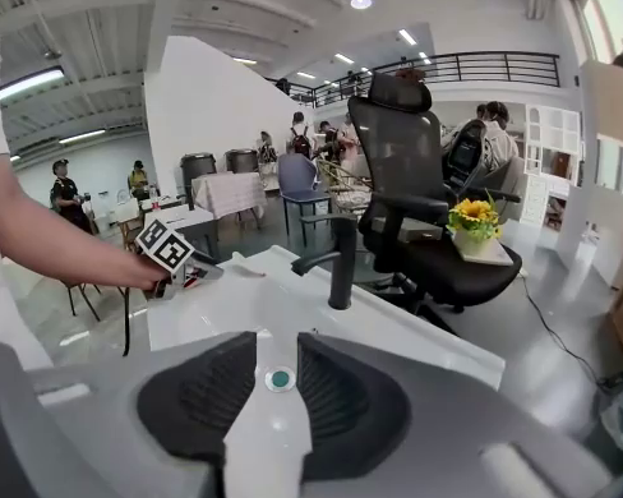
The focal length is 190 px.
1. Camera distance of the drain at (278, 379), in metres?
Its depth is about 0.24 metres.
2. How far away from the viewer does the spot at (170, 322) sit, in metres?
The camera is 0.30 metres from the spot at (170, 322).
3. Estimate the distance from the camera to the spot at (300, 406). In metres, please.
0.21 metres or so.
